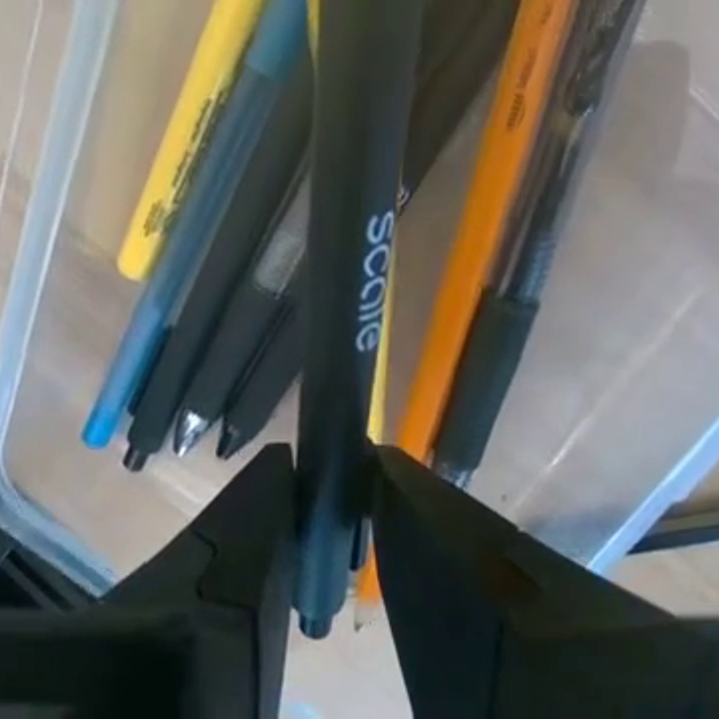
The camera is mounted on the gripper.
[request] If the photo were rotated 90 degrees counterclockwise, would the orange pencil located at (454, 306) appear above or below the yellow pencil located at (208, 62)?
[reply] Above
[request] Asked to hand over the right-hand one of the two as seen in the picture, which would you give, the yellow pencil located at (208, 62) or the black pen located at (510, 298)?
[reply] The black pen
